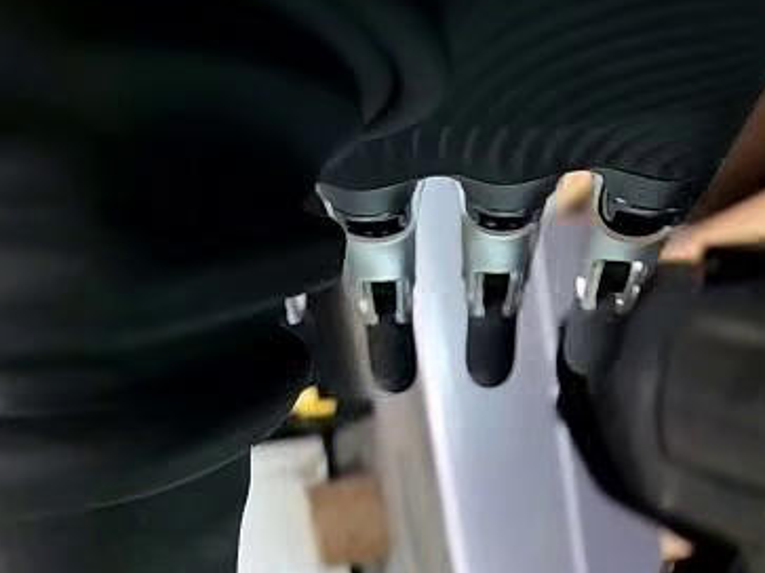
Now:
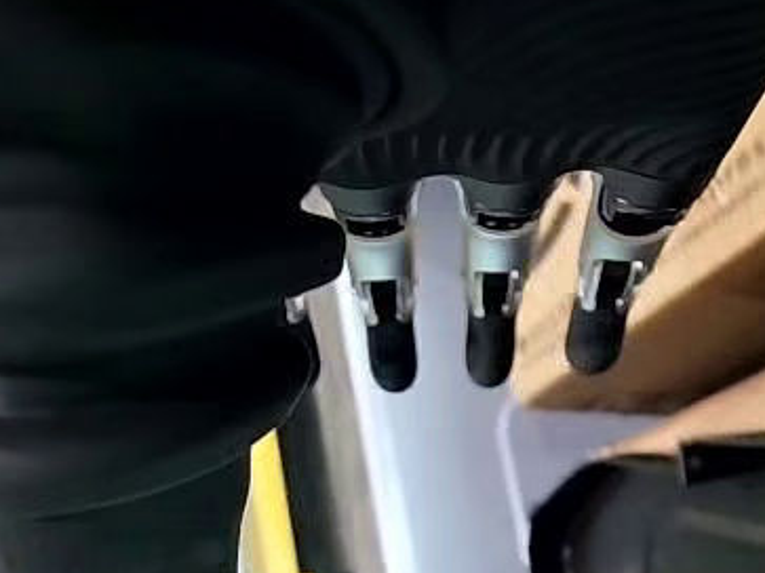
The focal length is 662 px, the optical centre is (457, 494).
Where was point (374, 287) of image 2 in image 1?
on the gripper
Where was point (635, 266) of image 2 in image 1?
on the gripper
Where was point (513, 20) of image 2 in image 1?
on the gripper
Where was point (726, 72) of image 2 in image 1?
on the gripper
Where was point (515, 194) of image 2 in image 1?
on the gripper
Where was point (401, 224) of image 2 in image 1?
on the gripper
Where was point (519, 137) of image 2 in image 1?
on the gripper
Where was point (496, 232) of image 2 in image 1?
on the gripper
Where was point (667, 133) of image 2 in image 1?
on the gripper
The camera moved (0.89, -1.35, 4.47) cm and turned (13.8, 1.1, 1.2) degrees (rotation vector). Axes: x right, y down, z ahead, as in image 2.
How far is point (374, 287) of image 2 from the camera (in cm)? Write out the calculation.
Same point in image 1: it moves with the camera, so can't triangulate
Depth ≈ 14.8 cm
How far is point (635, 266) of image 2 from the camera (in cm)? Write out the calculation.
Same point in image 1: it moves with the camera, so can't triangulate
Depth ≈ 13.6 cm
